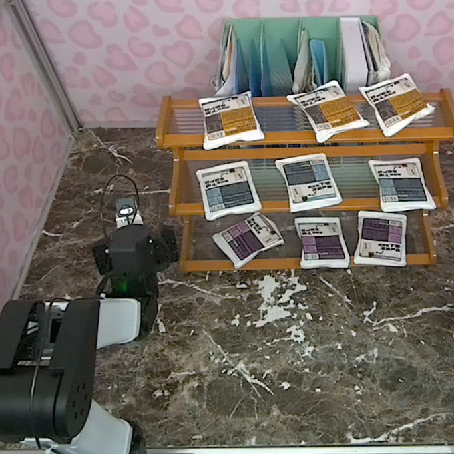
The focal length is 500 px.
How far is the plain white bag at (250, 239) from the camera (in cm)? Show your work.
Actual size ≈ 11.4 cm
Edge pixels: (225, 253), (275, 225)
Size in pixels = √((275 − 225)² + (253 − 225)²) = 57 px
Distance = focal length × actual size ÷ size in pixels = 500 × 11.4 ÷ 57 = 100.0 cm
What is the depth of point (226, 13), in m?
1.057
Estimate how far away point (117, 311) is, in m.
0.627
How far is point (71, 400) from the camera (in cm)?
45.4
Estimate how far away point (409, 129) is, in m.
0.797
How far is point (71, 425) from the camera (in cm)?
45.3
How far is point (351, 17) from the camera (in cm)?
105.8
